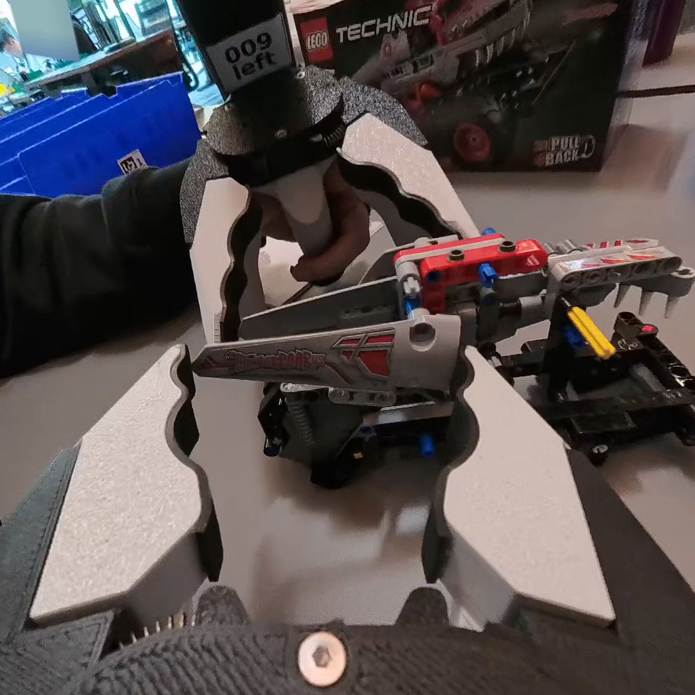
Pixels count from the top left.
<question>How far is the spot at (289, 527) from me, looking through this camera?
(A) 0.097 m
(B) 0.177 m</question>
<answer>B</answer>
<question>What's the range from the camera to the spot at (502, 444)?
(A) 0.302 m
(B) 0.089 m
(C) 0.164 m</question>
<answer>B</answer>
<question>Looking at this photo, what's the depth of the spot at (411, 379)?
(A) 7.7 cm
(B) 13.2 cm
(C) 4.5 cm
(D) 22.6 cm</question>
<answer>B</answer>
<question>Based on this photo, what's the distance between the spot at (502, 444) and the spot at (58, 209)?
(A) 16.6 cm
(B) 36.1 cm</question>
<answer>B</answer>
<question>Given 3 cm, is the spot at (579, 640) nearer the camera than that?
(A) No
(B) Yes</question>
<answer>A</answer>
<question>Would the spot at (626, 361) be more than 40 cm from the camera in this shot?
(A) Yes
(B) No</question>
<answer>B</answer>
